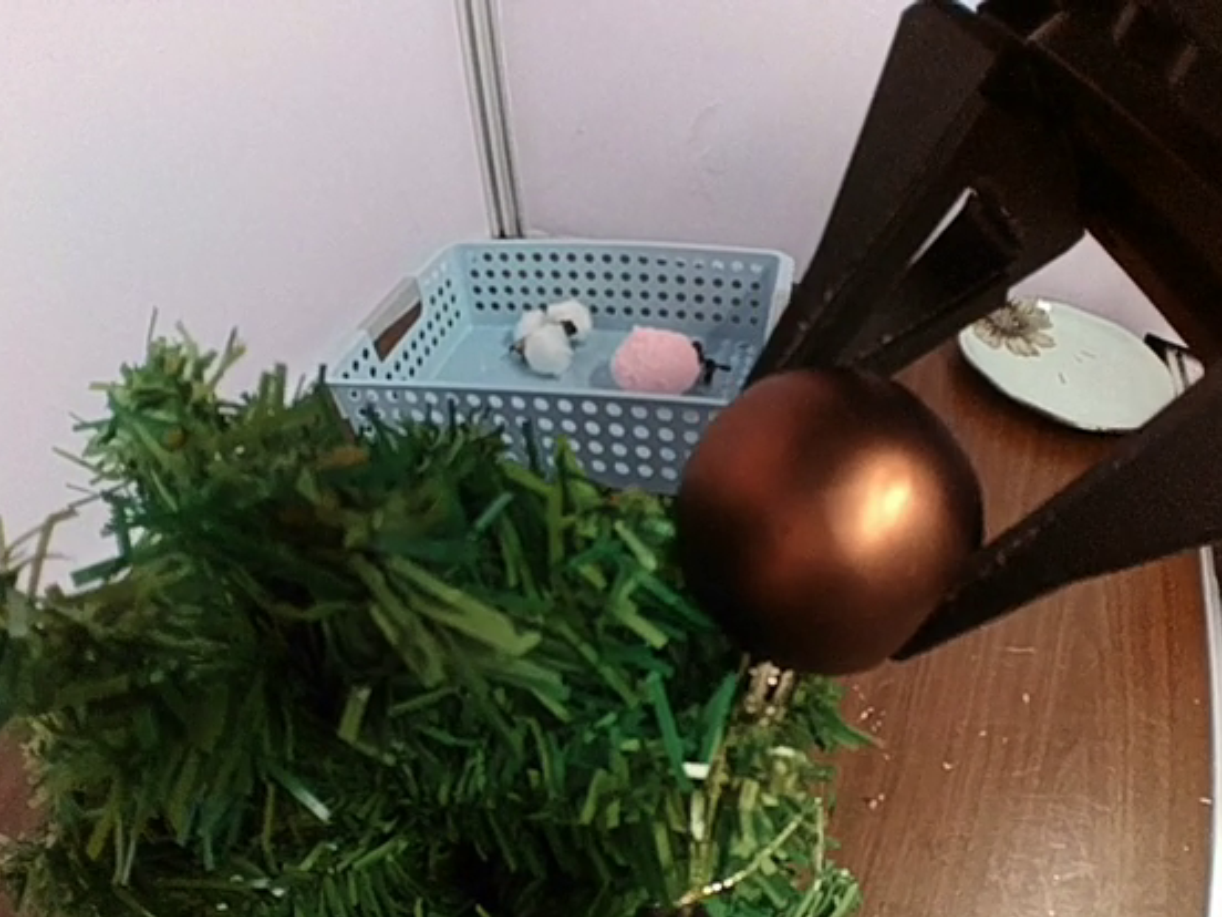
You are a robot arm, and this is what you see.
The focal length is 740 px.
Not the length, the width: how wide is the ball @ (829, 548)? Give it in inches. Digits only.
1.6
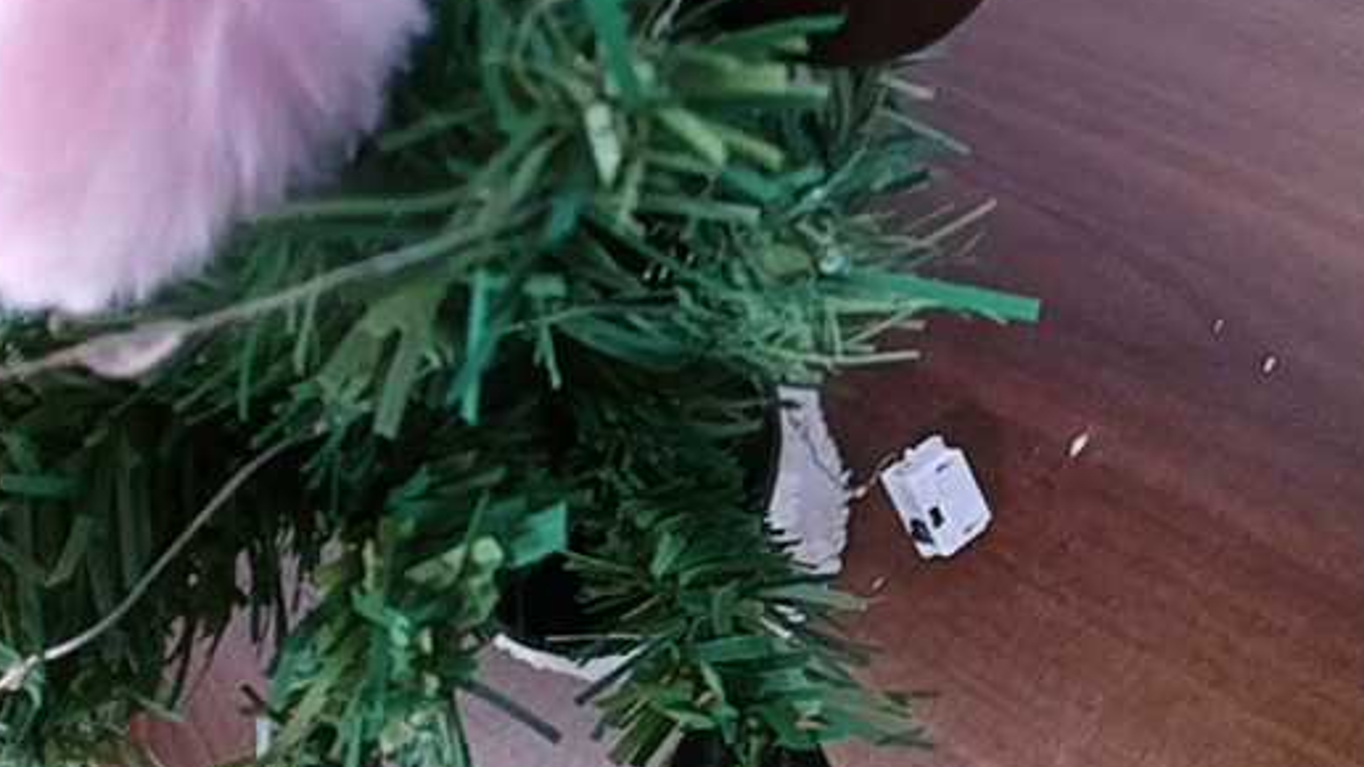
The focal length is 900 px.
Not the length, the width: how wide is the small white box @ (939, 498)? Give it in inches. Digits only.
0.9
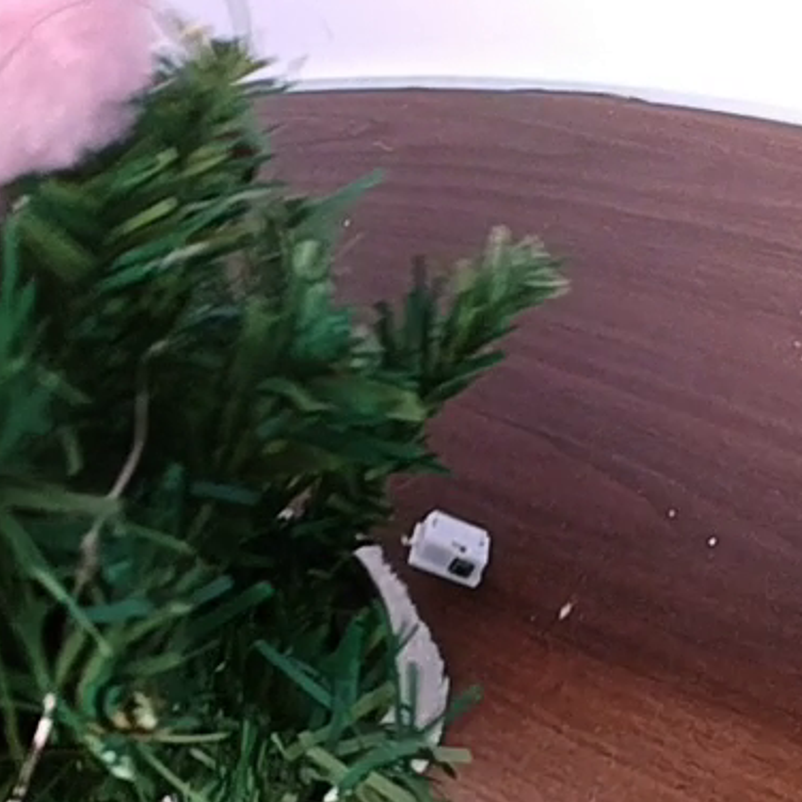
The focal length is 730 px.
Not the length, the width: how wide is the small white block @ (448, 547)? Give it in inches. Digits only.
1.2
